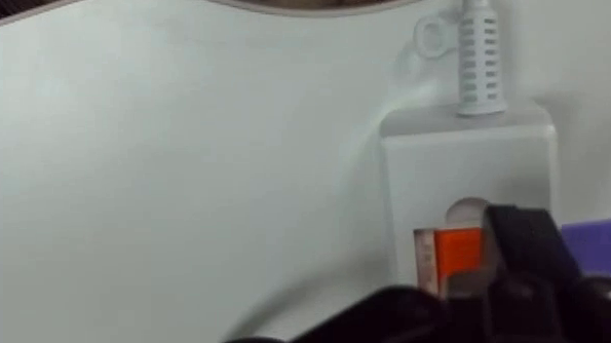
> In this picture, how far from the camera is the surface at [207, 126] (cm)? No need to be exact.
25 centimetres or so.
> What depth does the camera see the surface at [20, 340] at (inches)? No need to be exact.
I'd estimate 11 inches.
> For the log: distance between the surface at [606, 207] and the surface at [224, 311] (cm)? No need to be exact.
roughly 13 centimetres
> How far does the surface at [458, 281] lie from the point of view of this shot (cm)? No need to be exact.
The surface at [458, 281] sits about 20 centimetres away.
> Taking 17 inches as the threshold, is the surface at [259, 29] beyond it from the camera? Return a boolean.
False
